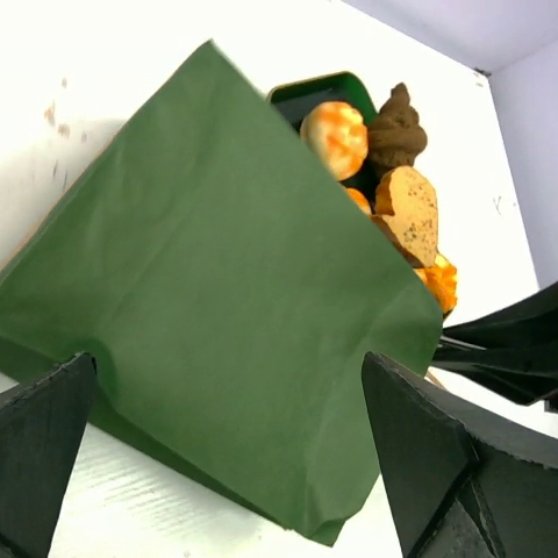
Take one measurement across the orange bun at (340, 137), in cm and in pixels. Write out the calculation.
Actual size: about 7.3 cm
Edges: (316, 107), (362, 163)
Apparent size = sqrt((362 - 316)^2 + (163 - 107)^2) = 72 px
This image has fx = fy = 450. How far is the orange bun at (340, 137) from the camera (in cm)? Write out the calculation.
Depth = focal length * actual size / apparent size = 450 * 7.3 / 72 = 45.6 cm
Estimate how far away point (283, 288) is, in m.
0.270
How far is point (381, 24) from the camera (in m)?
0.636
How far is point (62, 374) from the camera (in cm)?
12.0
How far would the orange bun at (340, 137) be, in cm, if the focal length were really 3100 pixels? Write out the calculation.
Depth = focal length * actual size / apparent size = 3100 * 7.3 / 72 = 314.3 cm
